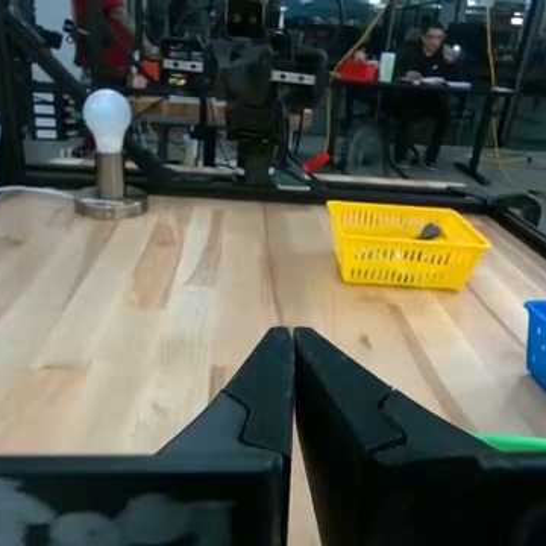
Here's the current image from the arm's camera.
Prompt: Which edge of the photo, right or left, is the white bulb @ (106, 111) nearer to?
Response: left

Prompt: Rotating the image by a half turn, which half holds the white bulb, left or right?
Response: right

